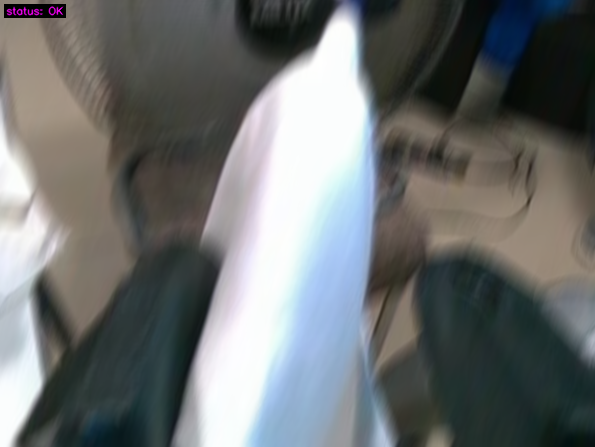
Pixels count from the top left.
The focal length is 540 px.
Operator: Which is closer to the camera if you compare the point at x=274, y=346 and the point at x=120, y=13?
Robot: the point at x=274, y=346
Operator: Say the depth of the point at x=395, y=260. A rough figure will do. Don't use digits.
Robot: seven hundred eighty-eight millimetres
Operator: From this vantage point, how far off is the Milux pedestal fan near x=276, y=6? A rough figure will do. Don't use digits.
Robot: five hundred fifty-five millimetres
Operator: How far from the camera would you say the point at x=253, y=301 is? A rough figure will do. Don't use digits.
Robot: seventy-one millimetres
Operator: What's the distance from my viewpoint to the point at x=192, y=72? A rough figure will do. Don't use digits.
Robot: five hundred ninety millimetres
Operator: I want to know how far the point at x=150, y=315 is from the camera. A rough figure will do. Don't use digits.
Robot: sixty-seven millimetres
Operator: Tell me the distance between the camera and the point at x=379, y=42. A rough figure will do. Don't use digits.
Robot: six hundred forty-two millimetres
